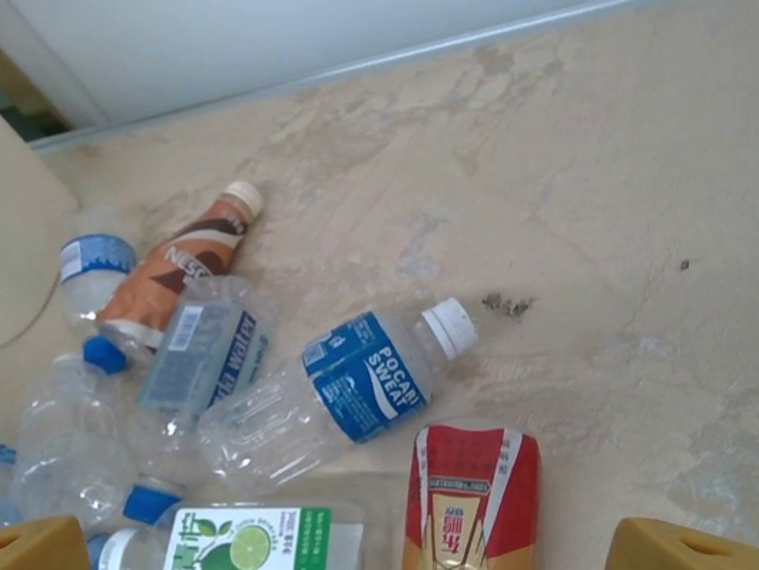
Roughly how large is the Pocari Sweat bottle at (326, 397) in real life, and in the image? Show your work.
True size ≈ 15.9 cm
Endpoints: (210, 464), (469, 317)
Size in the image = sqrt((469 - 210)^2 + (464 - 317)^2) = 298 px
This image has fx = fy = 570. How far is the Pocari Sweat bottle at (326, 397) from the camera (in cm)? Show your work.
Distance from the camera = focal length * true size / size in the image = 570 * 15.9 / 298 = 30.4 cm
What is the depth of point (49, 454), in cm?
30.9
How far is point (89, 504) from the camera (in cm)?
32.3
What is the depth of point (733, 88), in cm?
36.6
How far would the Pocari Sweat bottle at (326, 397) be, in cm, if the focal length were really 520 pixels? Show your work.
Distance from the camera = focal length * true size / size in the image = 520 * 15.9 / 298 = 27.7 cm
